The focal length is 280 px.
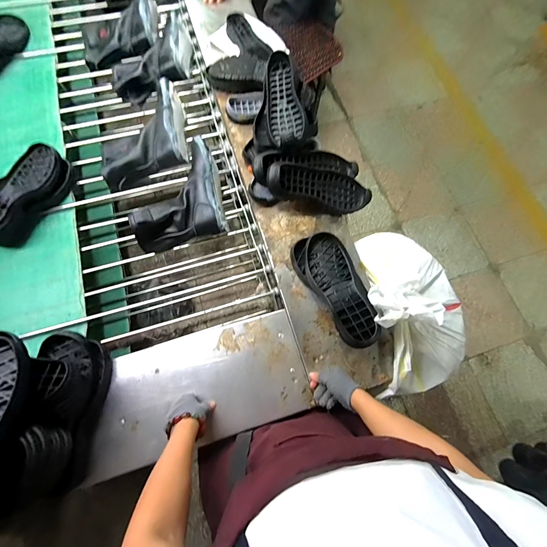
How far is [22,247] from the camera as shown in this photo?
2.692ft

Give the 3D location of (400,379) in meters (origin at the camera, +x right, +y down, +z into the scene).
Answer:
(0.312, 0.261, 0.695)

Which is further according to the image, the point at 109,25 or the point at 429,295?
the point at 109,25

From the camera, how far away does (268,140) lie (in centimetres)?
80.4

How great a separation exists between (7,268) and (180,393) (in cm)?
63.3

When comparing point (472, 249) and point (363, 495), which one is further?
point (472, 249)

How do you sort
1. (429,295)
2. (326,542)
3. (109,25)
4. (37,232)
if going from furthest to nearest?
1. (109,25)
2. (37,232)
3. (429,295)
4. (326,542)

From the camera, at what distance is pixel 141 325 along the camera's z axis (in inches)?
51.86

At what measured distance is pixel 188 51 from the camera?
3.326 feet

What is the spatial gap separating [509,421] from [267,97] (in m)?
1.838

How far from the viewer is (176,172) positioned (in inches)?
50.00

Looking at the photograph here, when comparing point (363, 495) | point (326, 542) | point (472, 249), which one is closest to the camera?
point (326, 542)

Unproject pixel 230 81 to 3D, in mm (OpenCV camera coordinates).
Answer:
(-143, -635, 935)

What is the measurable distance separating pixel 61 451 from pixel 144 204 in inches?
46.55

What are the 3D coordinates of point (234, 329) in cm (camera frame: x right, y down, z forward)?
(-9.7, 14.1, 70.6)

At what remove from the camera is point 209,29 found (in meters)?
1.080

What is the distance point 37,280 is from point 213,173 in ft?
1.885

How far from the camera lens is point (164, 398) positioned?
65.5cm

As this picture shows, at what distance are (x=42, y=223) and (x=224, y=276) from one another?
32.62 inches

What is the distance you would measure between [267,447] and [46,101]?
4.178 ft

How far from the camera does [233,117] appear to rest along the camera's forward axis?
895mm

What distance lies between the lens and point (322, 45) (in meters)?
1.484

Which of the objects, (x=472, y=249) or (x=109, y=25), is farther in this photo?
(x=472, y=249)
